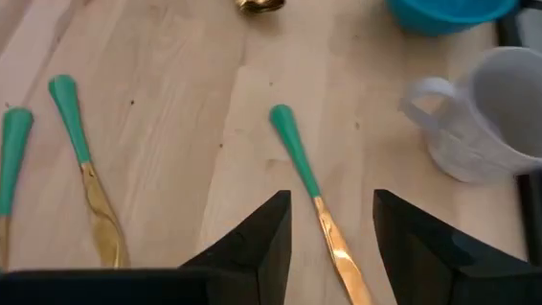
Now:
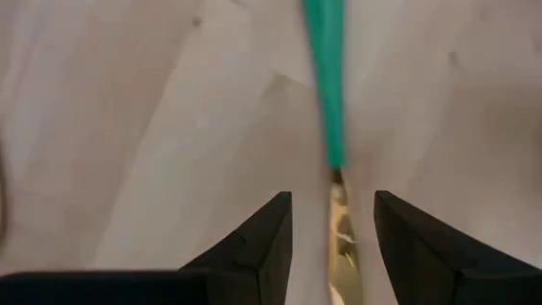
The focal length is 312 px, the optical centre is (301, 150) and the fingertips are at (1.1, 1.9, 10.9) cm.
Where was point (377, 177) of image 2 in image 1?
[343, 195]
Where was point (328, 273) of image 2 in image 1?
[337, 269]
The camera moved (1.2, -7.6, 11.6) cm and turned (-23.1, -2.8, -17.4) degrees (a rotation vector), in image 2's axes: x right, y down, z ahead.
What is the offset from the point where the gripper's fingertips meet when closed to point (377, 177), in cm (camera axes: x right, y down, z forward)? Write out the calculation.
Same point in image 1: (343, 195)
Lens distortion: small
With the camera's turn undone = (343, 195) rotated by (23.1, 2.8, 17.4) degrees = (363, 82)
Shift in y = 82 - 177 = -95 px
Pixels from centre = 82 - 150 = -68 px
Depth = (focal length * move down - pixels from centre * move ahead) / shift = (312 * (-7.6) - (-68) * 11.6) / (-95) = (-2371.2 - (-788.8)) / (-95) = -1582.4 / (-95) = 16.7 cm
Right of the camera = (x - centre x) * depth / focal length = (377 - 301) * 16.7 / 312 = 4.1 cm
Down from the camera = (y - centre y) * depth / focal length = (177 - 150) * 16.7 / 312 = 1.4 cm
From the fingertips = (right, down, depth) - fingertips = (4.1, 1.4, 16.7) - (1.1, 1.9, 10.9) = (3.0, -0.5, 5.8) cm
Between the fingers? no
